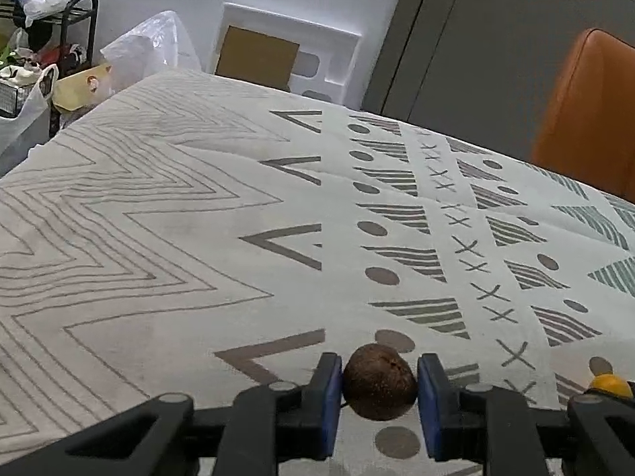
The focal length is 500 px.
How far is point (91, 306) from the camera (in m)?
0.180
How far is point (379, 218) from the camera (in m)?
0.310
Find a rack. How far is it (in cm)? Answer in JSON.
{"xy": [78, 11], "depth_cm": 131.7}
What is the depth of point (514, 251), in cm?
32.7
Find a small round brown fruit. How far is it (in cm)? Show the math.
Location: (377, 378)
Opposite edges: (351, 407), (404, 360)
Size in the image = √((404 − 351)² + (407 − 360)²) = 71 px
Physical size ≈ 2.0 cm
Distance = focal length × physical size / size in the image = 500 × 2.0 / 71 = 14.1 cm
